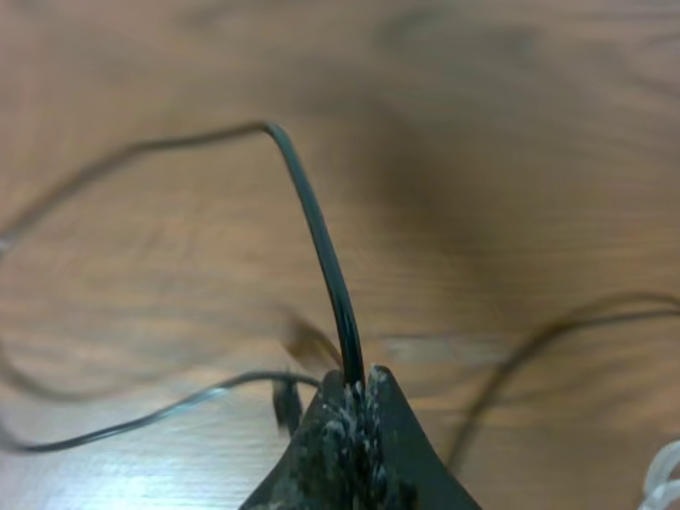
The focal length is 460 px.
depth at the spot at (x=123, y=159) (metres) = 0.285
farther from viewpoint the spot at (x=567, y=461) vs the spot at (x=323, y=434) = spot at (x=567, y=461)
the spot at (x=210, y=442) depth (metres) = 0.272
